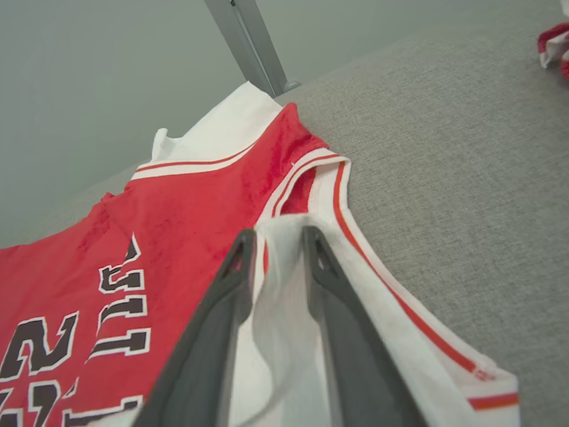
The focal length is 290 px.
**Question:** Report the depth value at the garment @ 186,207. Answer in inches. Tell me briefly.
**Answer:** Approximately 8.1 in.

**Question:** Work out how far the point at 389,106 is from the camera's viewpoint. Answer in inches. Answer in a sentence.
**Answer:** It's roughly 8.4 in from the lens.

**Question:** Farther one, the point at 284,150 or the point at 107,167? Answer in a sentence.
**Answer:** The point at 107,167 is further.

